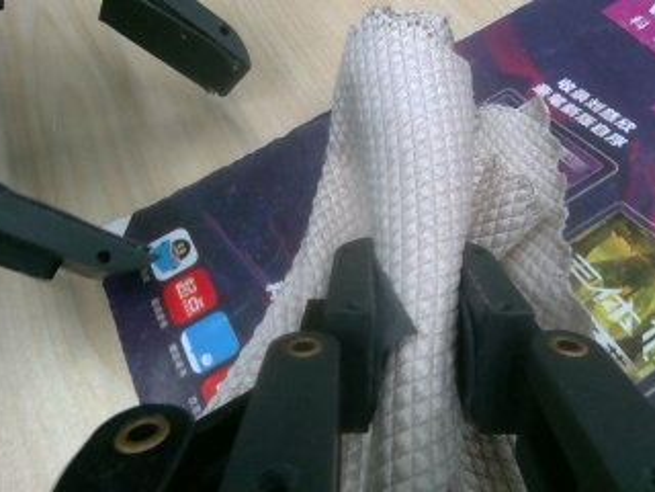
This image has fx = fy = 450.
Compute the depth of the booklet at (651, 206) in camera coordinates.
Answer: Approx. 11.3 centimeters.
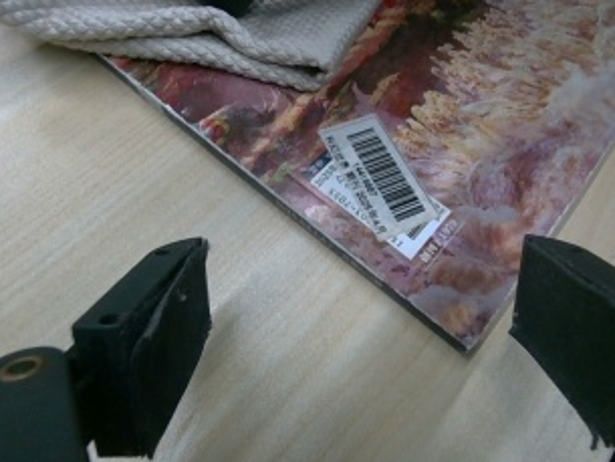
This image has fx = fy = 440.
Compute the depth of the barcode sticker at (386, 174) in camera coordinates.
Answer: Approx. 12.8 centimeters.
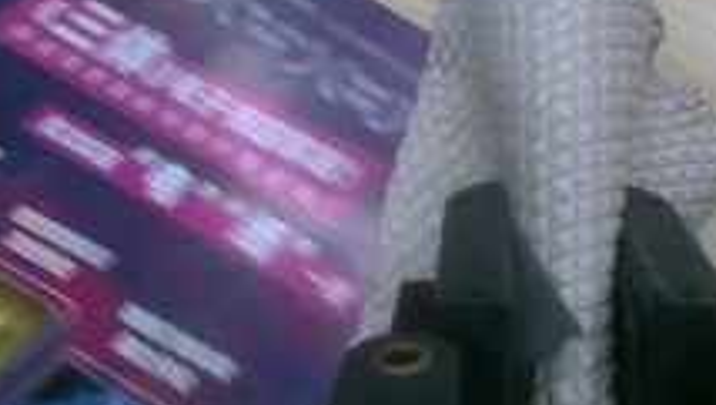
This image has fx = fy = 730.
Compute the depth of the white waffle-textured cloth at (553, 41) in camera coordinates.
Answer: Approx. 9.5 centimeters.
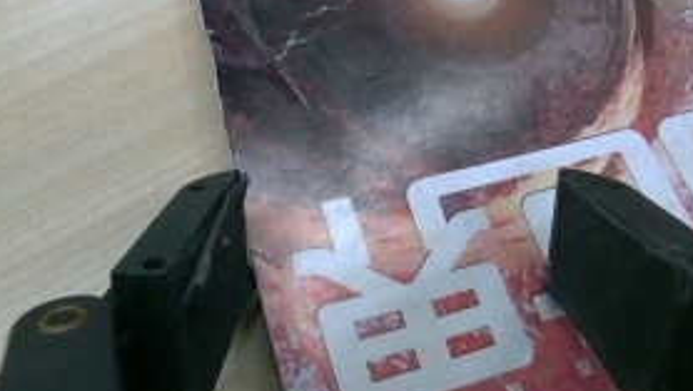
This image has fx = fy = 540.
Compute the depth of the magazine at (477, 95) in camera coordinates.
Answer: Approx. 10.9 centimeters.
